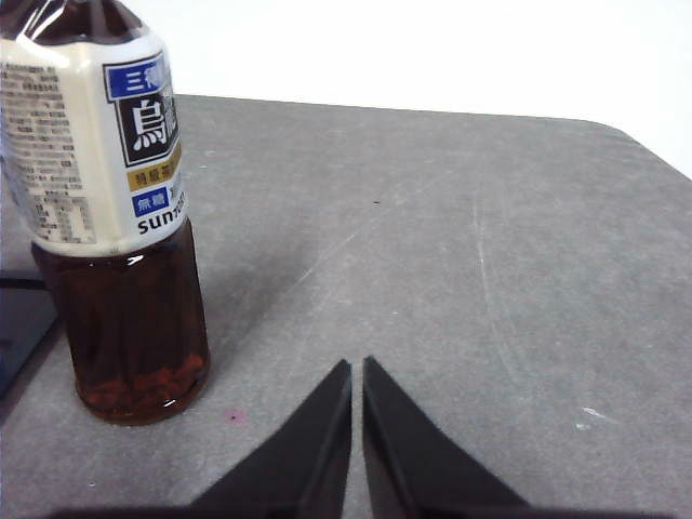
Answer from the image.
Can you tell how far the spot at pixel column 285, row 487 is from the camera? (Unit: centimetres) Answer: Around 7.0 cm.
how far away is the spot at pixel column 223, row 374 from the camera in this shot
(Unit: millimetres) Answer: The spot at pixel column 223, row 374 sits about 266 mm away.
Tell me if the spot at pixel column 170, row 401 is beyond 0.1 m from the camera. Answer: yes
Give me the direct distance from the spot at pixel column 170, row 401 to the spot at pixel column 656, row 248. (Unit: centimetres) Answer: My estimate is 40.1 cm.
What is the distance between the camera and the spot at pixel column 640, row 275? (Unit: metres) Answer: That's 0.383 m.
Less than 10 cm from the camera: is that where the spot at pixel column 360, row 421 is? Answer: no
